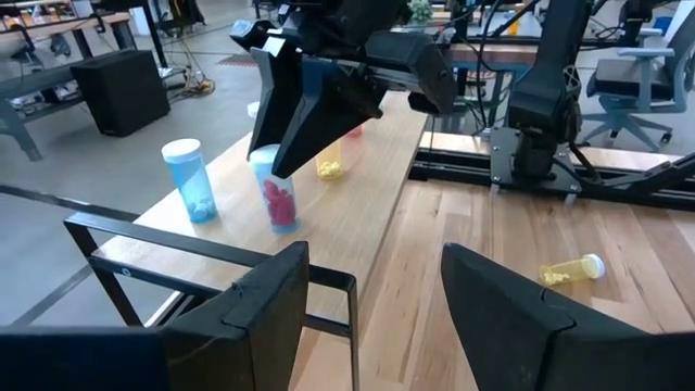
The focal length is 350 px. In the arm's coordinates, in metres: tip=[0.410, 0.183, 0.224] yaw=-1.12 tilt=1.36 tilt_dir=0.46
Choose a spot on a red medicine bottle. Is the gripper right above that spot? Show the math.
Red medicine bottle: at (280, 203)
Going straight down, the gripper lands: below the image
Error right in the image ≈ -0.061 m
Error up in the image ≈ 0.120 m
Image right, in the arm's axes = (cos(yaw), sin(yaw)) = (cos(-1.12), sin(-1.12)) = (0.436, -0.900)
Image up, in the arm's axes = (-sin(yaw), cos(yaw)) = (0.900, 0.436)
Move = error right * image right + error up * image up = -0.061 * (0.436, -0.900) + 0.120 * (0.900, 0.436) = (0.081, 0.107) m
Goal = tip + move = (0.410, 0.183) + (0.081, 0.107) = (0.491, 0.290) m
Distance to move = sqrt(0.081^2 + 0.107^2) = 0.134 m
Lined up (within 0.02 m)? 0.134 >= 0.02, so no
